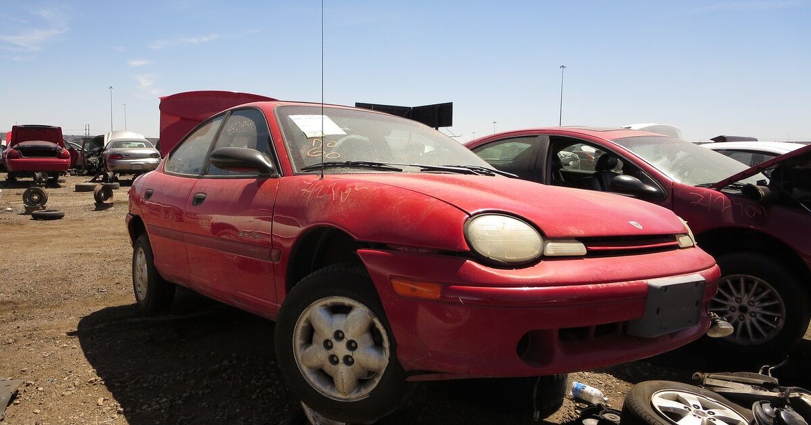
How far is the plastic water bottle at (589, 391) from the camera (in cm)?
264.1
